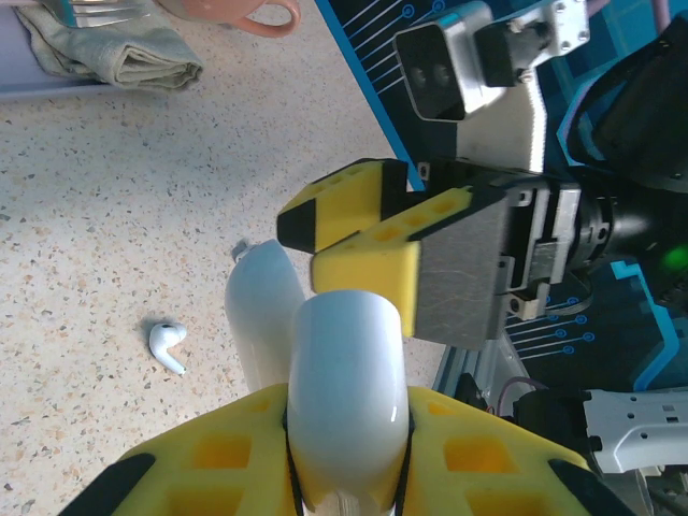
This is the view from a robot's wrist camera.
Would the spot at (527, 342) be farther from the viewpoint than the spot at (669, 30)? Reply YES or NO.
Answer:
YES
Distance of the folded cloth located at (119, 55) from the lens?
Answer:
23.5 centimetres
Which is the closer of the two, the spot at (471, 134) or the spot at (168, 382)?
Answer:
the spot at (471, 134)
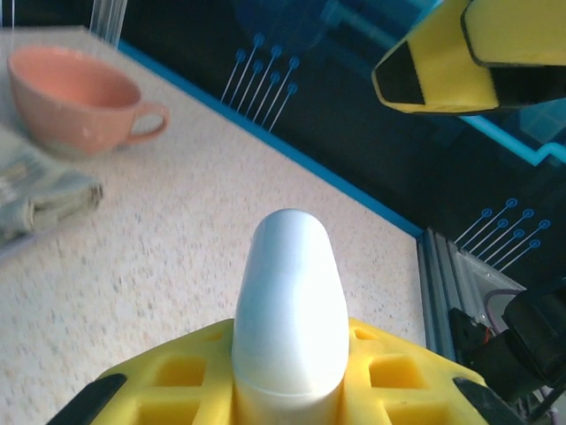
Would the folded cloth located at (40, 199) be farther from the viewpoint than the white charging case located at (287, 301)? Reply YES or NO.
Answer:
YES
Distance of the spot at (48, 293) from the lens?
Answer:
25.4 centimetres
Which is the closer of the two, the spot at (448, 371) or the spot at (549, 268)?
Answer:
the spot at (448, 371)
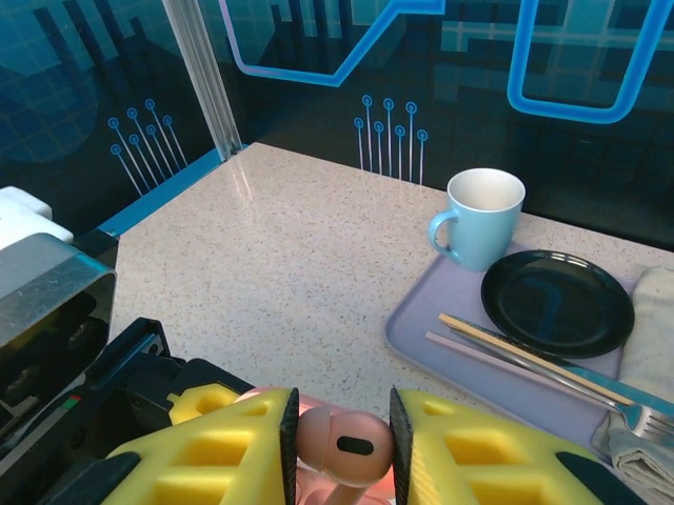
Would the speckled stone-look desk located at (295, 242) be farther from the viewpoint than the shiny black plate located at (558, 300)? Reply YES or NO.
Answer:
YES
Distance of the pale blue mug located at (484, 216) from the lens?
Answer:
43.2 centimetres
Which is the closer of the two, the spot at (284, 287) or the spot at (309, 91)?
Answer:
the spot at (284, 287)
